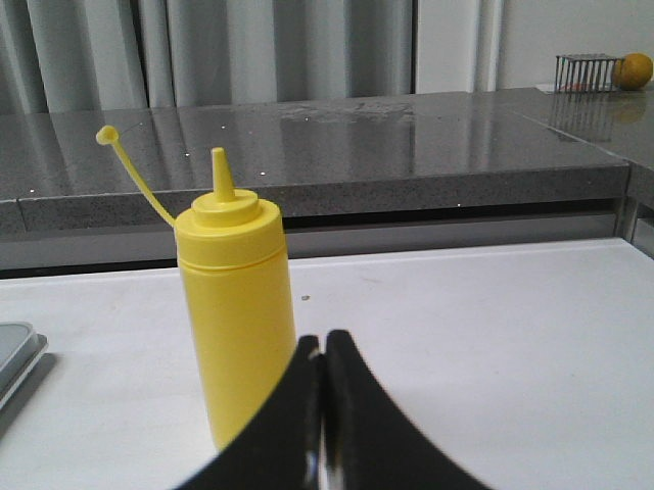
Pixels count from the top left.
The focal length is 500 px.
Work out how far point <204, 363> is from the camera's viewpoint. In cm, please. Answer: 32.4 centimetres
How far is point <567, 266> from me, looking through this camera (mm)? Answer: 550 millimetres
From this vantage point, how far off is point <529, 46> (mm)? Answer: 1109 millimetres
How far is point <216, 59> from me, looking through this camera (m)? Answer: 1.130 metres
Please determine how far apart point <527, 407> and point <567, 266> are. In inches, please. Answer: 9.4 inches
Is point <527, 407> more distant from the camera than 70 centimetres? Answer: no
